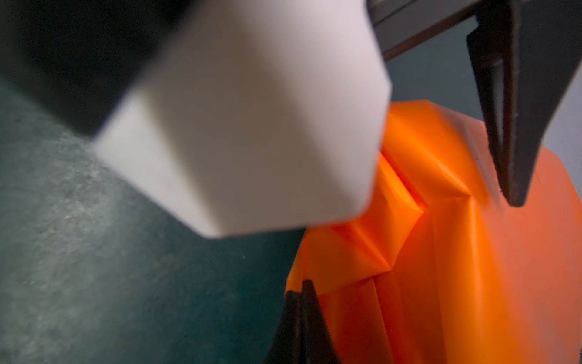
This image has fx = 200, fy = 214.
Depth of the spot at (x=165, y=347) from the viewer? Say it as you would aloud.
eleven centimetres
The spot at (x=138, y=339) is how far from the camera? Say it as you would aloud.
ten centimetres
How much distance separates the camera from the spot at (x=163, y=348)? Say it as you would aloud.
eleven centimetres
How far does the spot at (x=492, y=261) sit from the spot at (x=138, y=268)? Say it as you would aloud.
eighteen centimetres
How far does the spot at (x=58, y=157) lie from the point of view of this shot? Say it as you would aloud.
eleven centimetres
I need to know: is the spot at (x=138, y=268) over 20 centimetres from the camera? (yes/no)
no
